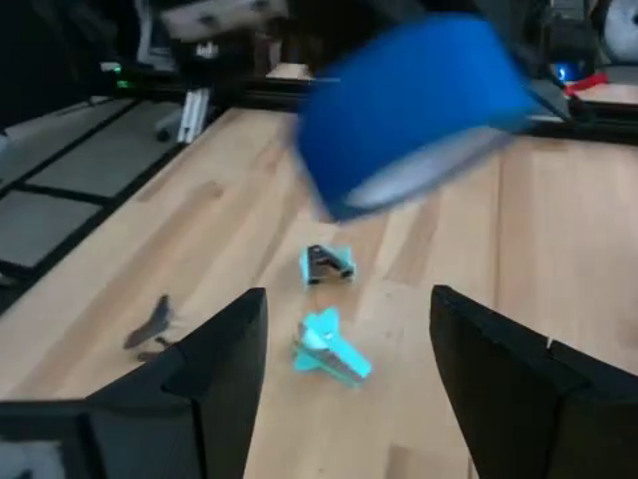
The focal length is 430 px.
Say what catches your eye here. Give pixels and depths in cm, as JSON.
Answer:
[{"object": "blue roll", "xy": [419, 112], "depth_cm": 9.8}]

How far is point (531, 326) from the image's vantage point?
31.0 centimetres

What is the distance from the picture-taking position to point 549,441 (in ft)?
0.206

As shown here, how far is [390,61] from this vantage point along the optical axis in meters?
0.101

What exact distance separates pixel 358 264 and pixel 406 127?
276 mm

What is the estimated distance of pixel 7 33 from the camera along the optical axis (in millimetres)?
2492

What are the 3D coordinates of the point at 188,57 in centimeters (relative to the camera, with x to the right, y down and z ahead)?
(-5.3, -7.3, 17.4)

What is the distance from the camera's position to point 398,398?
274mm

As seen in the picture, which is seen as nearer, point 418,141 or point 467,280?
point 418,141

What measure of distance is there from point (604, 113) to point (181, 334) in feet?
1.785

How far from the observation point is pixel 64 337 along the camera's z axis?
0.324 metres

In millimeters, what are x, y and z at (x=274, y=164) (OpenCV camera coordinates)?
(-52, -88, 506)

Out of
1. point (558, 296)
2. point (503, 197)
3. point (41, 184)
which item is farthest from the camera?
point (41, 184)

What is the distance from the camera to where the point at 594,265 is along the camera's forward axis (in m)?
0.353

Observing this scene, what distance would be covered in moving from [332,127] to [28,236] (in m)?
2.257

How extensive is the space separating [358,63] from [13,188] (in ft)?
8.948

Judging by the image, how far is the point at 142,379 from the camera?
0.062 m

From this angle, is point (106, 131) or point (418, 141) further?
point (106, 131)
